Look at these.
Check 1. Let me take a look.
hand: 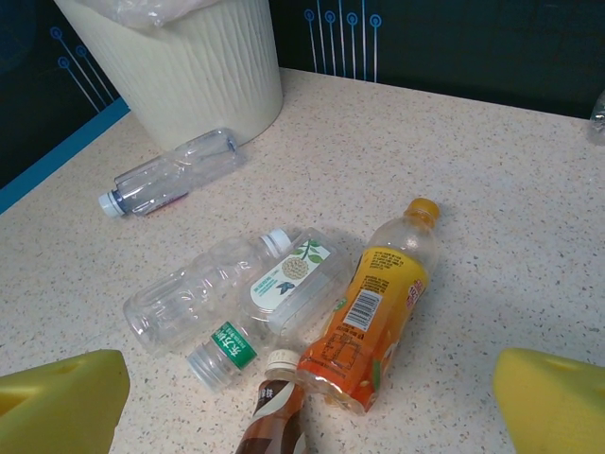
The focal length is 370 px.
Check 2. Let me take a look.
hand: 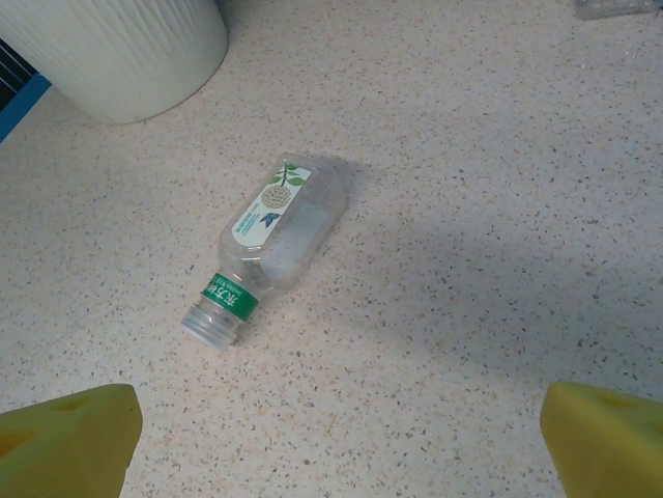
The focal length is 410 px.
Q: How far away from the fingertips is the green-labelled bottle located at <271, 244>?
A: 0.221 m.
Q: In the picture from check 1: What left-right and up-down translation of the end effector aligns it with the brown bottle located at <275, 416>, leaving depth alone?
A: Left: 0.022 m, down: 0.166 m.
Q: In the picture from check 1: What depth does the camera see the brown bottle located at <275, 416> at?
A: 0.266 m.
